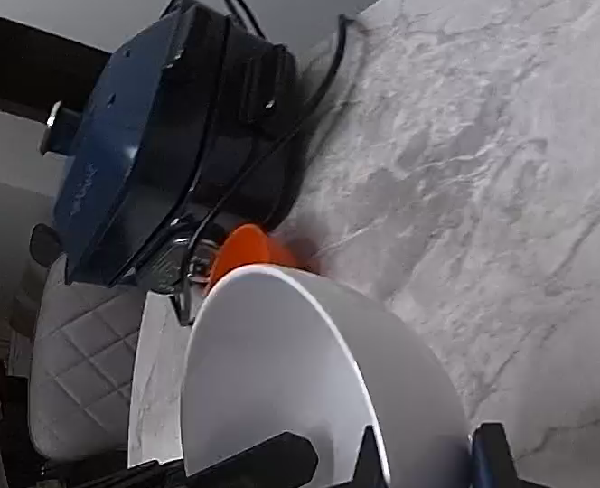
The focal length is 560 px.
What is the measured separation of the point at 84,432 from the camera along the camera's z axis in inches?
44.08

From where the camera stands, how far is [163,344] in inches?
28.01

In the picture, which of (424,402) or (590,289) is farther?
(590,289)

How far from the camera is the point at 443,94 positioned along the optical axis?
359 millimetres

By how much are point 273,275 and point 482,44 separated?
0.272 meters

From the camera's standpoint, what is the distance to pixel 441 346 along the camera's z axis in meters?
0.301

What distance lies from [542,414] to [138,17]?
3.792 feet

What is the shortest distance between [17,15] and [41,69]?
1.306m

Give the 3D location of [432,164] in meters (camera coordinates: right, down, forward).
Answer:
(0.084, -0.052, 0.349)

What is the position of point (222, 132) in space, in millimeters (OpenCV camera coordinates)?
(-65, -90, 445)

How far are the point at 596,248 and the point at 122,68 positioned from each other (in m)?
0.405

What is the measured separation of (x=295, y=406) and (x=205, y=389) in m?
0.032

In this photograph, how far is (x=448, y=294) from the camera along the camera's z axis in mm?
307

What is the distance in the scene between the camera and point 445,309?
0.307 m

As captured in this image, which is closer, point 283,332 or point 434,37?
point 283,332

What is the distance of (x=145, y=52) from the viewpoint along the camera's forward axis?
453mm

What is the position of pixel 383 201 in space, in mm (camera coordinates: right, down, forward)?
(58, -29, 383)

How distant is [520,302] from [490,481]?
191mm

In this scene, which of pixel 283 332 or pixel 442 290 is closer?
pixel 283 332

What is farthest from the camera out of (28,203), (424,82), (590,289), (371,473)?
(28,203)

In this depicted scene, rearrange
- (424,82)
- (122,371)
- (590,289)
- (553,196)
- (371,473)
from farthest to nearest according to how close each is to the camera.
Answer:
(122,371) → (424,82) → (553,196) → (590,289) → (371,473)

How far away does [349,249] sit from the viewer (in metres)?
0.404

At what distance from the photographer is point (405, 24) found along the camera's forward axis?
425mm
